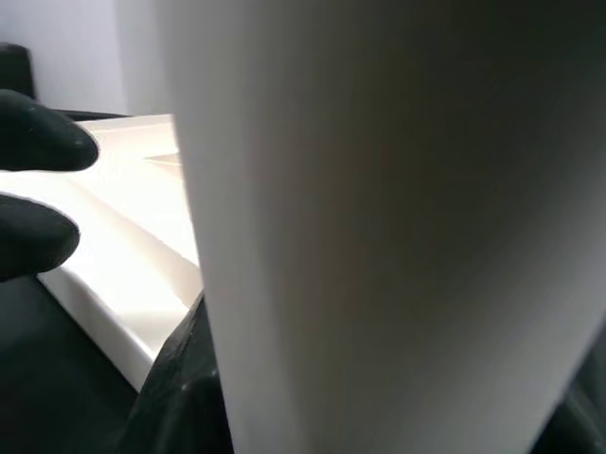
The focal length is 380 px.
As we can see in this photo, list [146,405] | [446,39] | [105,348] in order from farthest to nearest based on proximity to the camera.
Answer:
[105,348] > [146,405] > [446,39]

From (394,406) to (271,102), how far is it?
0.047 m

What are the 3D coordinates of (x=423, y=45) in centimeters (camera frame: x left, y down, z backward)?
(-1.3, -1.9, -4.1)

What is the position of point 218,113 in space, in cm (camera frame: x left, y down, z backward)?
(1.1, -1.4, -4.9)

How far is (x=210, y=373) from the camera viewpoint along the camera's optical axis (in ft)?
0.204

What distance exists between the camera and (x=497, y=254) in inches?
1.89

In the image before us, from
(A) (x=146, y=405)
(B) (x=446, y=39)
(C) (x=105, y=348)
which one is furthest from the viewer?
(C) (x=105, y=348)

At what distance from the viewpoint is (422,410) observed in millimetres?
57

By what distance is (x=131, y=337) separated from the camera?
152 mm

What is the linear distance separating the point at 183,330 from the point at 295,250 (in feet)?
0.108

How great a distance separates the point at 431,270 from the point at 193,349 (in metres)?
0.042

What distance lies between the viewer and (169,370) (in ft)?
0.210

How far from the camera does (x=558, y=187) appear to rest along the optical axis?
46 millimetres

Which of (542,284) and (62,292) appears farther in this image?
(62,292)

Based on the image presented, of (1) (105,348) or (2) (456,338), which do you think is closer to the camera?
(2) (456,338)

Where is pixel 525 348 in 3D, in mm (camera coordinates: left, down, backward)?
(-32, 18, -54)

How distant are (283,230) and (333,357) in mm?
20

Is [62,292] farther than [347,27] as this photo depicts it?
Yes

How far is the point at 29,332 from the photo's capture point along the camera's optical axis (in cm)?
17.3

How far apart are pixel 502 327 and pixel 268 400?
0.122 ft

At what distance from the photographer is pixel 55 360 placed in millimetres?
161

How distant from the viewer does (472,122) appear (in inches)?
1.71
